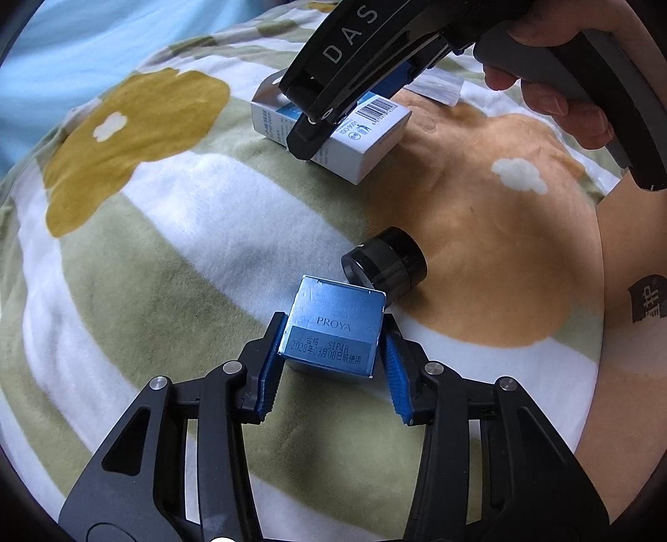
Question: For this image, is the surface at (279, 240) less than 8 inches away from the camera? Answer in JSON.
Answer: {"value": true}

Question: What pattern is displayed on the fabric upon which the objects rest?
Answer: The fabric displays large flowers over wavy green and white bands.

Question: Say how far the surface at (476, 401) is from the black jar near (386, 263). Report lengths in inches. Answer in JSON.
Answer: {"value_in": 2.8}

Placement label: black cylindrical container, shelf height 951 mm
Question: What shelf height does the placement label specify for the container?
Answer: 951 mm

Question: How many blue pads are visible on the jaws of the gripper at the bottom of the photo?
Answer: There are two blue pads.

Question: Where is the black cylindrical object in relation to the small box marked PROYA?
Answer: Next to it, just behind it

